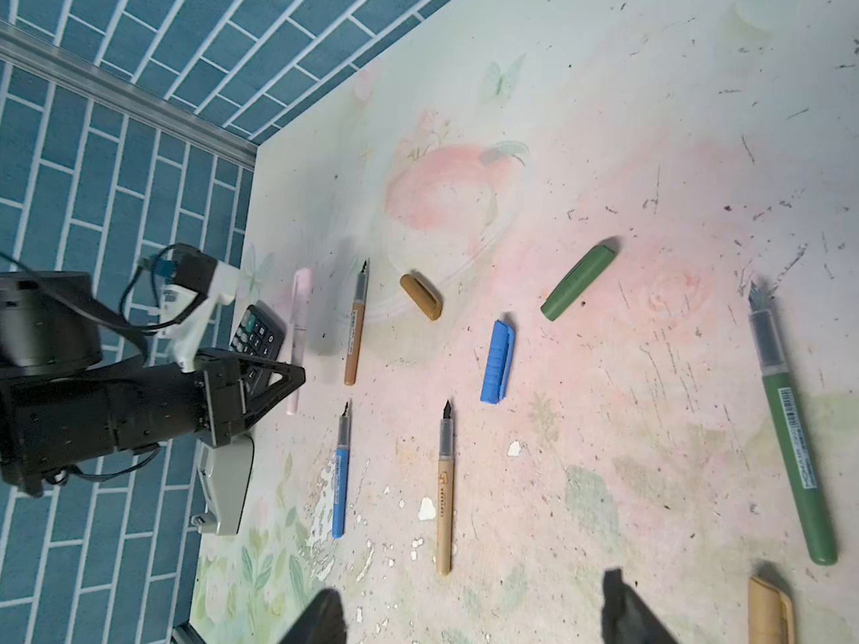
> After flipping this image so top swaps with bottom, is the green cap at x=577, y=281 on the left or right?
right
> If I tell the robot to shift its gripper rightward in the camera frame, will that help it reach the green cap at x=577, y=281?
yes
